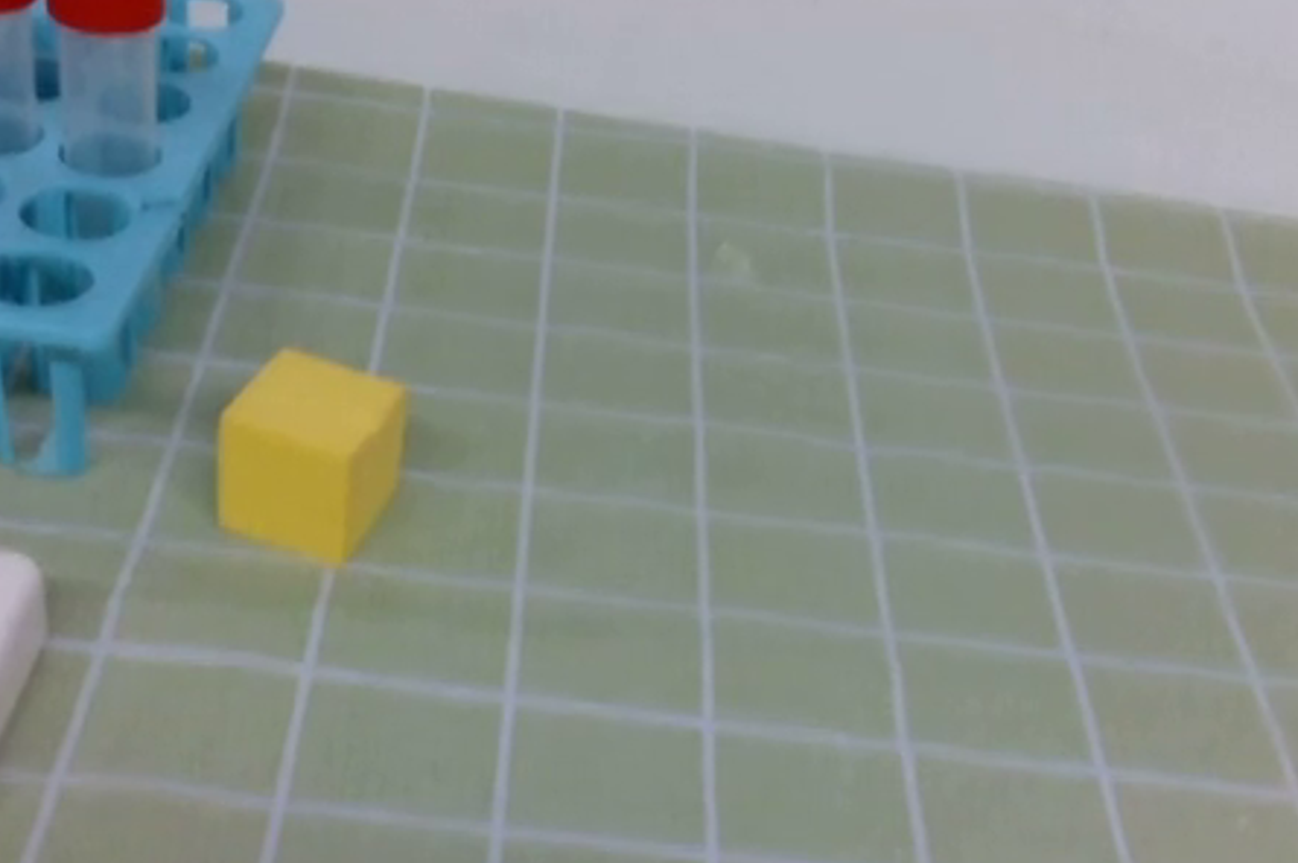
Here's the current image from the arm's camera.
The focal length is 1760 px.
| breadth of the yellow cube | 4.9 cm |
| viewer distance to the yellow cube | 42.6 cm |
